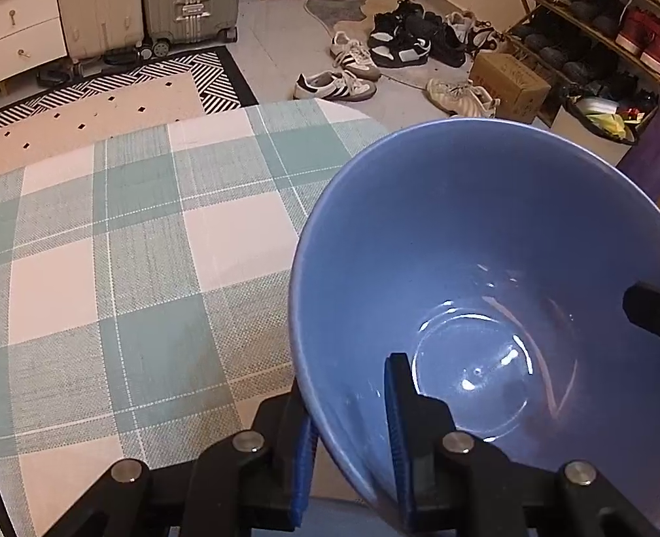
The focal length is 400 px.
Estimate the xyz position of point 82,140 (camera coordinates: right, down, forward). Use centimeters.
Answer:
(-85.6, -42.9, 113.8)

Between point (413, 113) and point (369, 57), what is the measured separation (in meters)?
0.358

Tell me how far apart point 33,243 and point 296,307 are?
0.325 metres

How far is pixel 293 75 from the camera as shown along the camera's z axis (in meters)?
1.516

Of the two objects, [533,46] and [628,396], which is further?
[533,46]

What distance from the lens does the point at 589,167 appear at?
0.548 ft

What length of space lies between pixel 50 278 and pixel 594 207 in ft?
1.283

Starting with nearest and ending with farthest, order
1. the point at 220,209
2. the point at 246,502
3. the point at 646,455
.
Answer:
the point at 246,502 → the point at 646,455 → the point at 220,209

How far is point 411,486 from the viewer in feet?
0.228

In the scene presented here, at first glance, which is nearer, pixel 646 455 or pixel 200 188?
pixel 646 455

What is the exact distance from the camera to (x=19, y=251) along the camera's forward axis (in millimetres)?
290

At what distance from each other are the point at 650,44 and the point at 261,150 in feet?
5.238

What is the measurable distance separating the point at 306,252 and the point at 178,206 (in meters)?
0.258

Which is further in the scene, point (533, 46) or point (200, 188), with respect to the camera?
point (533, 46)

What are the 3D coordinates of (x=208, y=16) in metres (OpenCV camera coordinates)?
(-0.544, -1.084, 1.445)

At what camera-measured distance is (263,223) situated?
34.3 cm

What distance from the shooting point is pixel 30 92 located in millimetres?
1307

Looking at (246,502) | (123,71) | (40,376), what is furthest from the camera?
(123,71)

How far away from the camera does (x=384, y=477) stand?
102 mm

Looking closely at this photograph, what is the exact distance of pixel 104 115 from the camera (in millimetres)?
1227

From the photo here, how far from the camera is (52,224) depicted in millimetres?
312

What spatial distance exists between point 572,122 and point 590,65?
1.906ft

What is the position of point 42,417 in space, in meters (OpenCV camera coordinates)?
(-0.208, 0.107, 0.220)
